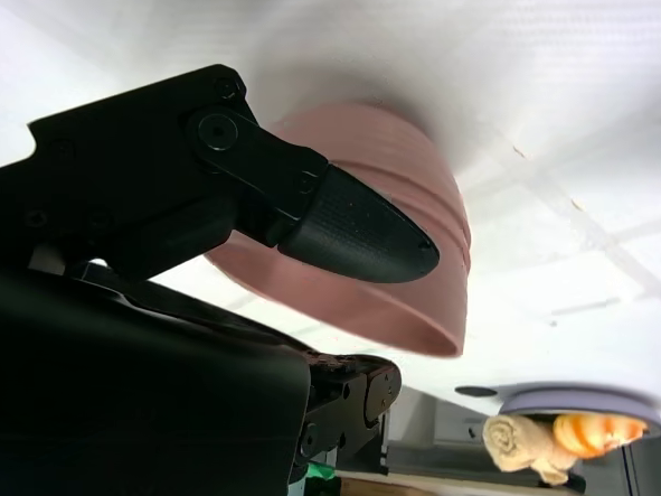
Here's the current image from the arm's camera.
- depth at the spot at 458,18: 17.4cm
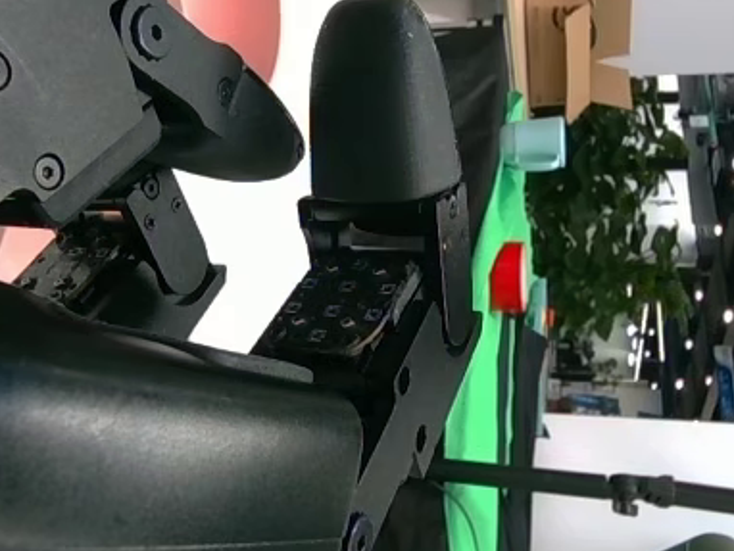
- depth at the spot at 575,281: 354.5cm
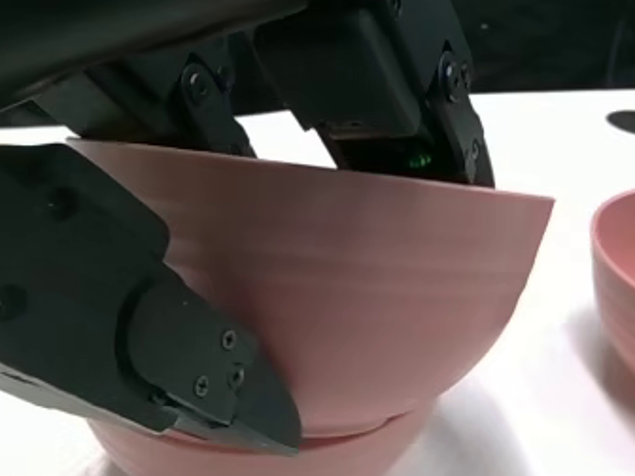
- depth at the spot at 93,295: 9.7cm
